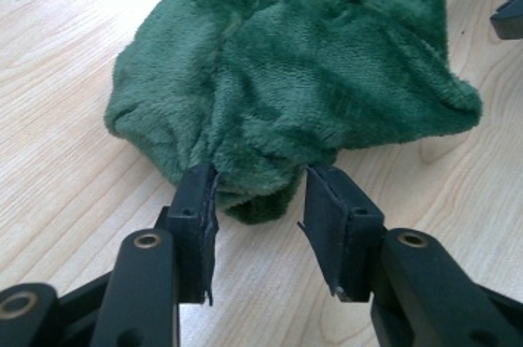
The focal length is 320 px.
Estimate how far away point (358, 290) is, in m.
0.076
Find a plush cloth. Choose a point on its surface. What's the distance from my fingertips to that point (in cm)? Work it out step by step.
Where the fingertips would meet: pixel (255, 191), depth ≈ 11.4 cm
Plush cloth: pixel (265, 80), depth ≈ 12.0 cm
Forward = object depth - fingertip depth = 12.0 - 11.4 = 0.6 cm
Right of the fingertips ≈ 0.4 cm
Down from the fingertips ≈ -4.2 cm
Straight-line distance = √(forward² + right² + down²) = √(0.6² + 0.4² + (-4.2)²) = 4.3 cm
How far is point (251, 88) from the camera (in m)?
0.119
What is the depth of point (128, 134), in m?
0.135
